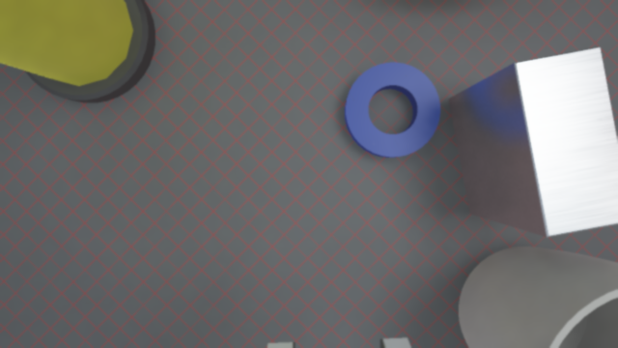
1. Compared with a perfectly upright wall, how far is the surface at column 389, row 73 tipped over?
Approx. 90 deg.
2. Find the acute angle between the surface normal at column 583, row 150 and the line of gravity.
Approx. 0 deg.
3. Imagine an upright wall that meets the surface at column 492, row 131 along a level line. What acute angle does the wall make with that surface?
Approx. 0 deg.
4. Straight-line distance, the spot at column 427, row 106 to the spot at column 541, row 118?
Approx. 117 millimeters.
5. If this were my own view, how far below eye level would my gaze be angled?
Approx. 89 deg.
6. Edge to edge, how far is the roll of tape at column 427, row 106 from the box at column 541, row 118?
Approx. 10 millimeters.
